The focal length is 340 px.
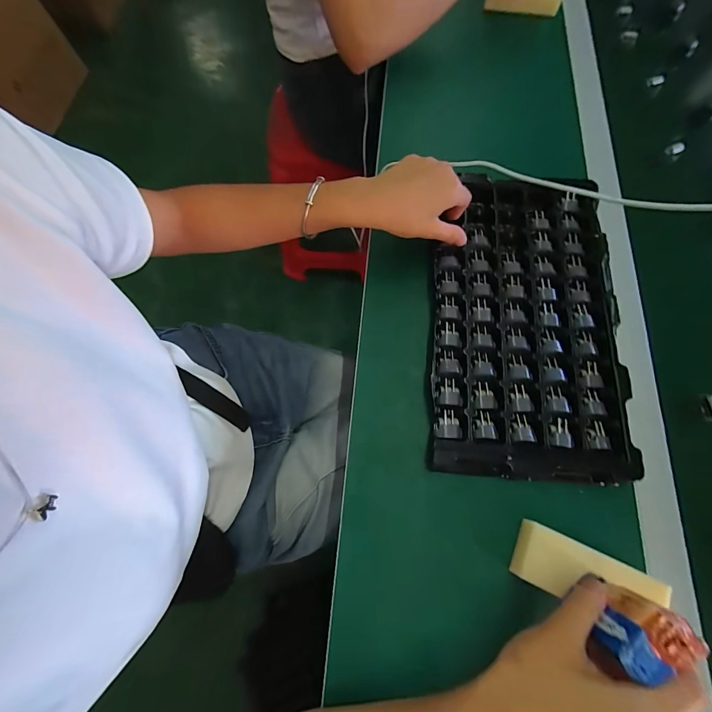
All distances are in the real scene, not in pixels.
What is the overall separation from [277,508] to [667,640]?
382mm

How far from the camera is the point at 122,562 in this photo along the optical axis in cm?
21.5

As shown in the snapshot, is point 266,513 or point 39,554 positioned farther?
point 266,513

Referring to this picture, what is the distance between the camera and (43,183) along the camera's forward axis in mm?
189

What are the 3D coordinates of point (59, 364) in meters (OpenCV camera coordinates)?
(-0.173, 0.005, 0.195)

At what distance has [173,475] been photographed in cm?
27.7

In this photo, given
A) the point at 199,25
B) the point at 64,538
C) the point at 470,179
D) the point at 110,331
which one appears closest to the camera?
the point at 64,538

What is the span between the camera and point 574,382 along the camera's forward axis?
0.358 meters

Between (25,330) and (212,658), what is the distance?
819 mm

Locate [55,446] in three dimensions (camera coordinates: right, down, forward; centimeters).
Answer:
(-17.3, 5.2, 19.3)

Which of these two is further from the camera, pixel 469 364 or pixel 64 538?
pixel 469 364

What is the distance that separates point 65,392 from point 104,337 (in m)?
0.040

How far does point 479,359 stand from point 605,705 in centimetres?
27.1

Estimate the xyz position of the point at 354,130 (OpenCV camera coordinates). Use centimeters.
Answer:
(-0.3, -54.5, 81.1)

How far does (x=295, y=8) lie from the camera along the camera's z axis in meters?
0.564

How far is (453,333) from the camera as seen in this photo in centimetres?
38.0

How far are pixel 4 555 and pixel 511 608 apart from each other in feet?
1.213

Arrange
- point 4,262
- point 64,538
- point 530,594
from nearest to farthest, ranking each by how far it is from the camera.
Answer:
point 4,262, point 64,538, point 530,594

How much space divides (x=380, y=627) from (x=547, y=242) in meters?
0.461

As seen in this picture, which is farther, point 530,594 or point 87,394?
point 530,594

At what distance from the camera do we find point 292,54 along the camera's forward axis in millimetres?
644

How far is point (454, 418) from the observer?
35.2cm

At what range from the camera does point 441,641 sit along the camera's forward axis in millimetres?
308
